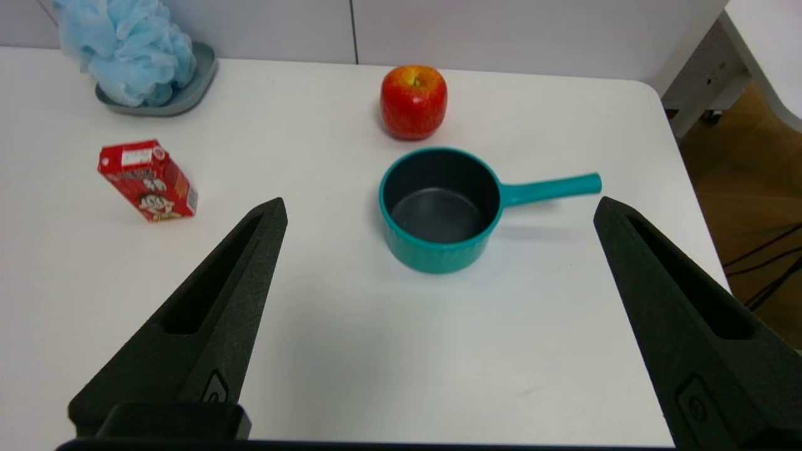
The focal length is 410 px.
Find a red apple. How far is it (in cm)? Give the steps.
Pixel: (413, 101)
Opposite edges: (413, 65), (413, 140)
Size in the image = 140 - 65 = 75 px
Actual size ~ 8.3 cm
Distance from the camera = focal length * actual size / size in the image = 410 * 8.3 / 75 = 45.4 cm
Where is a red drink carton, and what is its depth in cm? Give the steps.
Pixel: (149, 182)
Opposite edges: (116, 145), (189, 217)
Size in the image = sqrt((189 - 116)**2 + (217 - 145)**2) = 103 px
Actual size ~ 9.5 cm
Distance from the camera = focal length * actual size / size in the image = 410 * 9.5 / 103 = 37.8 cm
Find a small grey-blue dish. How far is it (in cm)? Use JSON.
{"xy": [195, 88], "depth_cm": 51.3}
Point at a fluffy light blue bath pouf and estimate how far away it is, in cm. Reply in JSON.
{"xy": [128, 52], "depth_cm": 43.6}
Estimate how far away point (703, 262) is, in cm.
40.8
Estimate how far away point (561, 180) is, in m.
0.365
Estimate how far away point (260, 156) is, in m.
0.478
